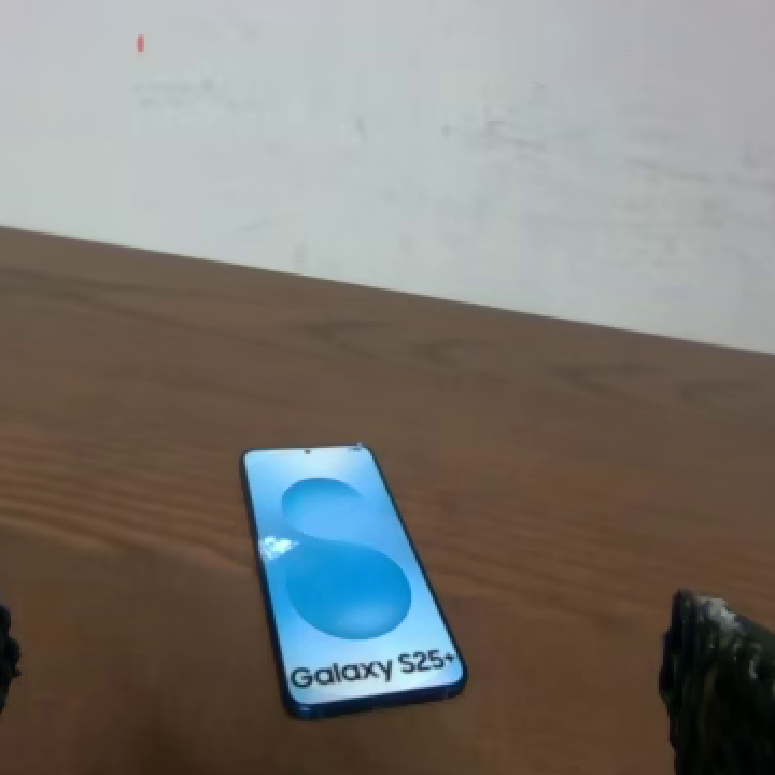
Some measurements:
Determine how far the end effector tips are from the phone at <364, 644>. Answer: 204 millimetres.
